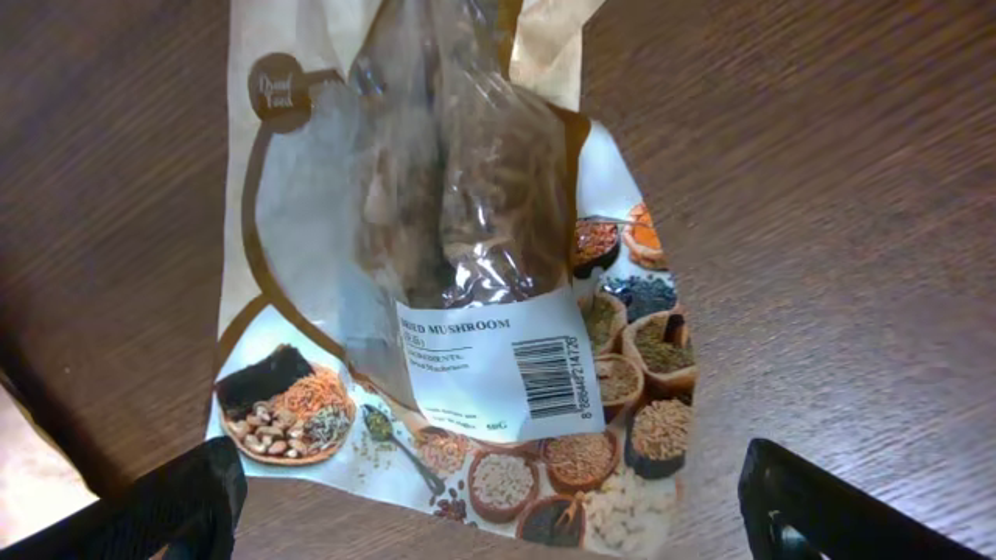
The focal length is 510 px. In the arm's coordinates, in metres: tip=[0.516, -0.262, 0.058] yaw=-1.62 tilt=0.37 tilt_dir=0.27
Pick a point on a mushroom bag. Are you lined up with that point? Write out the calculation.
Mushroom bag: at (466, 311)
Spot straight below the gripper: (507, 413)
Gap right in the image ≈ -0.008 m
Gap up in the image ≈ 0.026 m
Image right, in the arm's axes = (cos(yaw), sin(yaw)) = (cos(-1.62), sin(-1.62)) = (-0.049, -0.999)
Image up, in the arm's axes = (-sin(yaw), cos(yaw)) = (0.999, -0.049)
Move = gap right × image right + gap up × image up = -0.008 × (-0.049, -0.999) + 0.026 × (0.999, -0.049) = (0.026, 0.007) m
Goal = tip + move = (0.516, -0.262) + (0.026, 0.007) = (0.542, -0.255) m
Length of the move = √(0.026² + 0.007²) = 0.027 m
Lined up (within 0.02 m)? 0.027 ≥ 0.02, so no
